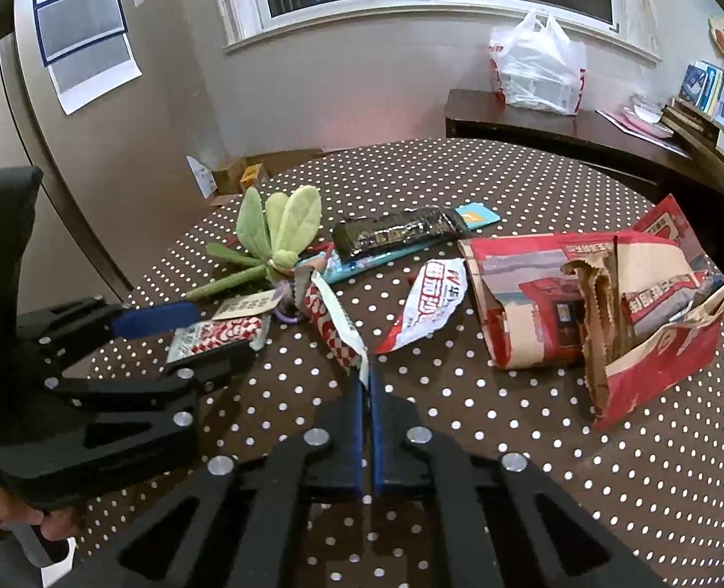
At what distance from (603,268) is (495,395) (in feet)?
0.250

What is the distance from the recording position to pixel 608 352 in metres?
0.094

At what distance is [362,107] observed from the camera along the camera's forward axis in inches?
38.63

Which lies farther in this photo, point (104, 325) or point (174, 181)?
point (174, 181)

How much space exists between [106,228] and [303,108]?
33.18 inches

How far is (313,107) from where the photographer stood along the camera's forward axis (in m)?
1.023

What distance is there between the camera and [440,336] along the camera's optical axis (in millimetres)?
153

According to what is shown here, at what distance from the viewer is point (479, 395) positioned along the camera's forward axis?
0.128 m

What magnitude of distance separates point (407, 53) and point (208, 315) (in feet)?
3.427

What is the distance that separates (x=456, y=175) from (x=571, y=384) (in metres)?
0.213

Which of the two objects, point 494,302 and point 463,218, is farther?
point 463,218

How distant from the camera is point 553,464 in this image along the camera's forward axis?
98 millimetres

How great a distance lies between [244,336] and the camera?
6.33 inches

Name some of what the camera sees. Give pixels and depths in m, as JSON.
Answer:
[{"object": "white-and-red sachet", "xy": [430, 304], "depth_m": 0.150}, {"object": "black wrapper", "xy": [398, 232], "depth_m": 0.184}, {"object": "white plastic bag", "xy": [538, 67], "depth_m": 0.543}, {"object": "torn red paper bag", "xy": [602, 304], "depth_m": 0.101}]

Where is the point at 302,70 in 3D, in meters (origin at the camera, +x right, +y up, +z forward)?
(-0.221, 0.835, 0.909)

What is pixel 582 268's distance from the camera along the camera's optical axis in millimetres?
111

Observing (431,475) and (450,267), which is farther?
(450,267)

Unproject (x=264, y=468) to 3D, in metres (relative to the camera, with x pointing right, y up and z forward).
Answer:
(-0.026, -0.046, 0.068)
